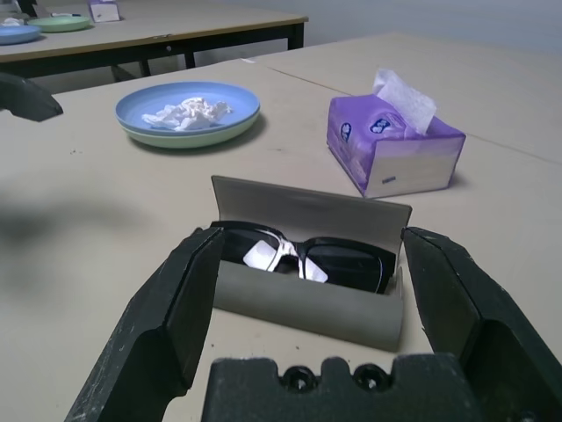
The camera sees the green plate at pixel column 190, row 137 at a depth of 40 cm.
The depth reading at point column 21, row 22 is 117 cm.
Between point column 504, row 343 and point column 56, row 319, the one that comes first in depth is point column 504, row 343.
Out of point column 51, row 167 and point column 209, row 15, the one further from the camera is point column 209, row 15.
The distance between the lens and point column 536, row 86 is 66 cm.
